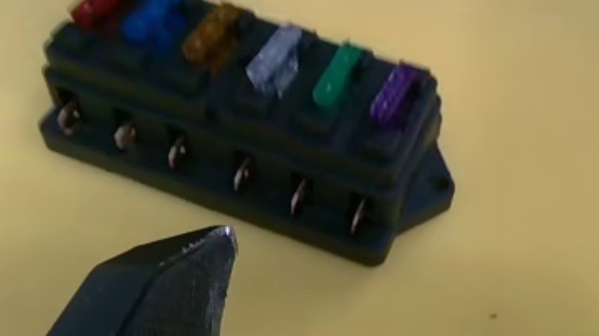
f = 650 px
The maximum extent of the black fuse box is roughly 10.6 cm.
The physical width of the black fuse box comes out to 4.9 cm.
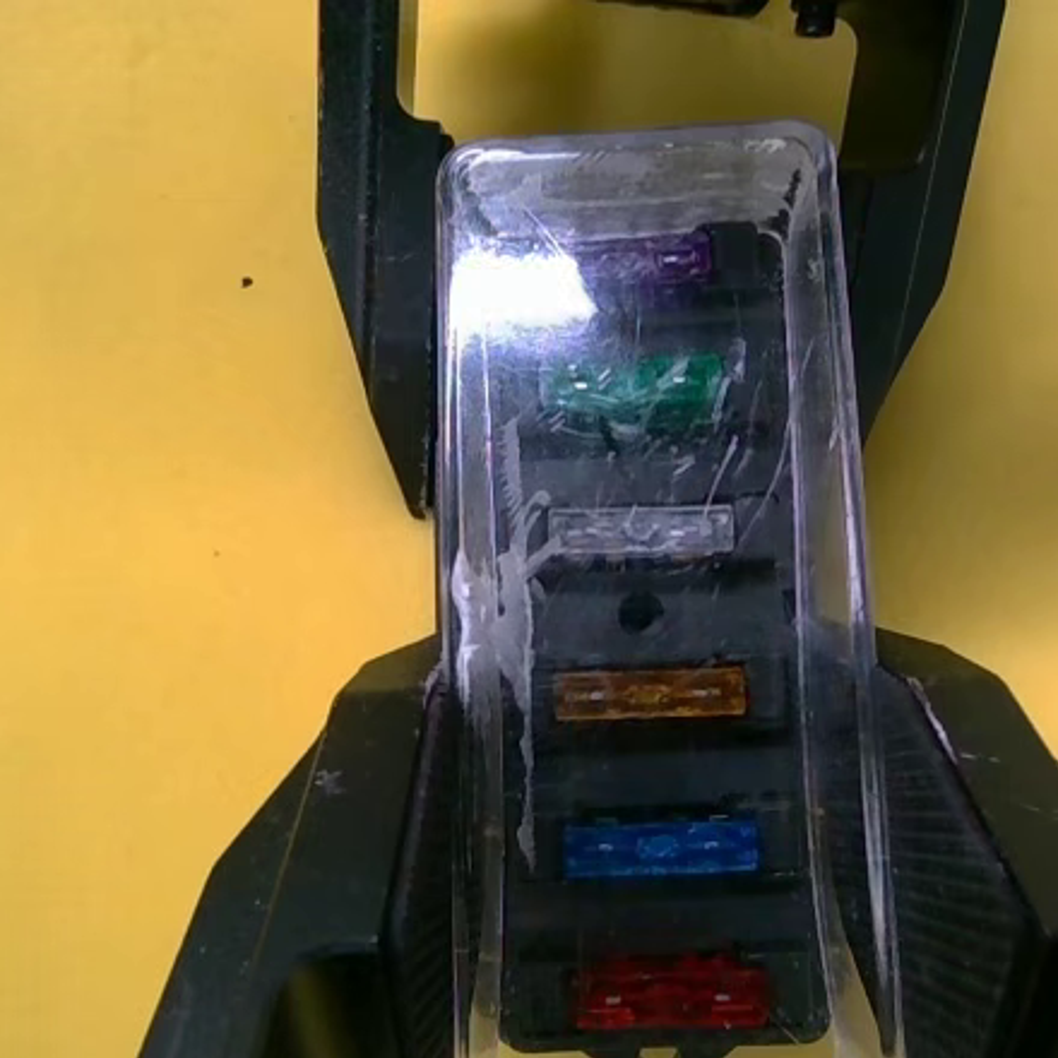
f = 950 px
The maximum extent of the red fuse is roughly 1.7 cm.
